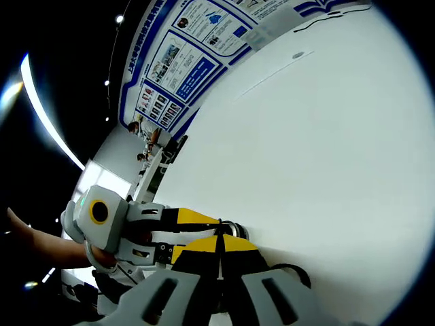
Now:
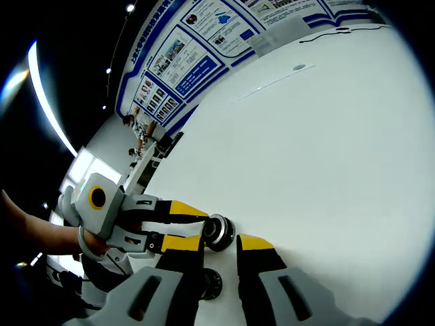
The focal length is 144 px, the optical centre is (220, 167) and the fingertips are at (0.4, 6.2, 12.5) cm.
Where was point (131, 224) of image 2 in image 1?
[139, 235]
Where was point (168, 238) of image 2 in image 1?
[178, 249]
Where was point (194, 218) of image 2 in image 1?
[204, 226]
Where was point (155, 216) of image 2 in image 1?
[163, 226]
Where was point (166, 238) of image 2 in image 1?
[175, 248]
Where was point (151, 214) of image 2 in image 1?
[158, 224]
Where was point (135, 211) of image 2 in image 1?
[141, 222]
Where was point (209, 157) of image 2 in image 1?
[215, 158]
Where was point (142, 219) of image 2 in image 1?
[150, 229]
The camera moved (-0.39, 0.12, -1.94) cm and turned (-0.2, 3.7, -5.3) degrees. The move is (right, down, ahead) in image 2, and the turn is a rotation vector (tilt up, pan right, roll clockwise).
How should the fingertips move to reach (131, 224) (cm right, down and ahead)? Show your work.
Same point in image 1: (139, 235)
Lens distortion: too large to triangulate
Depth by eye ≈ 16.9 cm
Right of the camera ≈ -13.0 cm
Down from the camera ≈ 8.3 cm
From the fingertips = (right, down, depth) - fingertips = (-13.0, 8.3, 16.9) - (0.4, 6.2, 12.5) = (-13.4, 2.1, 4.4) cm
Between the fingers? no
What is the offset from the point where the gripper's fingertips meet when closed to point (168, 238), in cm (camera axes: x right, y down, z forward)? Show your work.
Same point in image 1: (178, 249)
Lens distortion: too large to triangulate
Depth by eye ≈ 13.4 cm
Right of the camera ≈ -5.5 cm
Down from the camera ≈ 7.6 cm
From the fingertips = (right, down, depth) - fingertips = (-5.5, 7.6, 13.4) - (0.4, 6.2, 12.5) = (-5.9, 1.4, 0.9) cm
Between the fingers? no
